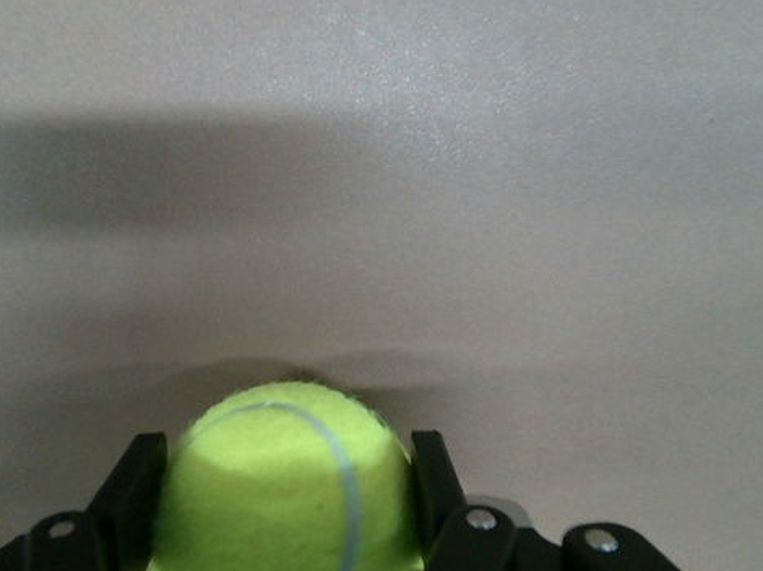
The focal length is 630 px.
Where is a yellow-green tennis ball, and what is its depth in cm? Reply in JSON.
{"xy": [284, 516], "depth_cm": 12.5}
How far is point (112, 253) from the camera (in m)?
0.162
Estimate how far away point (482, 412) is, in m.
0.179
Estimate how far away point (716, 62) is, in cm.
16.9
